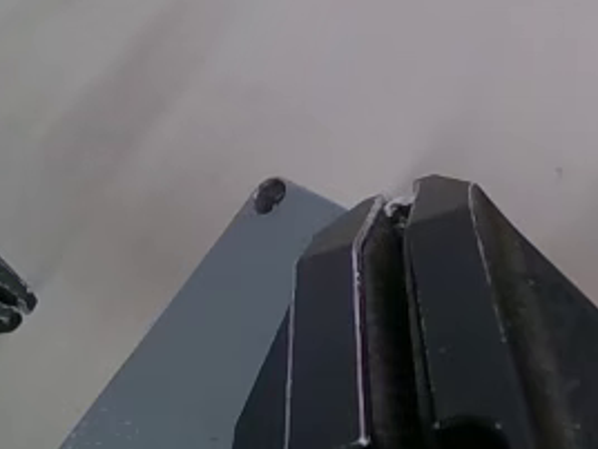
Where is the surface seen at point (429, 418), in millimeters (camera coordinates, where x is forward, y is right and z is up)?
(64, 10, -14)

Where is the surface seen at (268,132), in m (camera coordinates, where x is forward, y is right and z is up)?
(0.236, -0.007, 0.025)

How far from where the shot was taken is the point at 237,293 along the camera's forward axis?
0.443ft

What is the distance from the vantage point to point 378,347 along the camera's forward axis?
2.76 inches

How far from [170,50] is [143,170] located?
5.2cm

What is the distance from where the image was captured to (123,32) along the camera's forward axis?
297 millimetres

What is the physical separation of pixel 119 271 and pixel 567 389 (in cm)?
17.7

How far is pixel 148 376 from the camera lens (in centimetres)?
13.0

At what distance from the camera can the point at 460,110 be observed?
0.212 m

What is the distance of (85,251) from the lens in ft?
0.778

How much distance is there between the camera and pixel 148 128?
0.850ft

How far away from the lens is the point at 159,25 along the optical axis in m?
0.292

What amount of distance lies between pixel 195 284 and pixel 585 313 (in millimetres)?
78

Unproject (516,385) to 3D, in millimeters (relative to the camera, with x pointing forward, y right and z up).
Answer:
(62, 16, -11)

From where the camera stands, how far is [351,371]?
2.70 inches
